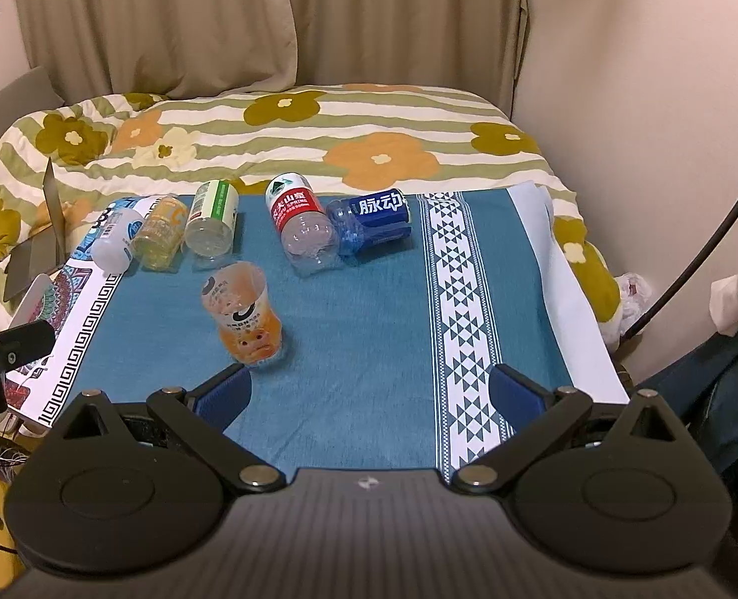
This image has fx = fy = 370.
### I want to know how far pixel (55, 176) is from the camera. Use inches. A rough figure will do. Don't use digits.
thirty-three inches

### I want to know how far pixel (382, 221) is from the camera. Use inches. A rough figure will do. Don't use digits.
sixteen inches

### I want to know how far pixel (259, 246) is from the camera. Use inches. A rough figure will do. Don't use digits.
seventeen inches

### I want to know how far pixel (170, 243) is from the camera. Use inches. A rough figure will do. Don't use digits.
sixteen inches

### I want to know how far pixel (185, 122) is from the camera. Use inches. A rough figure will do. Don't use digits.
forty-three inches

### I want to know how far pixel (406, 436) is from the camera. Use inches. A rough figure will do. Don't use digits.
twelve inches

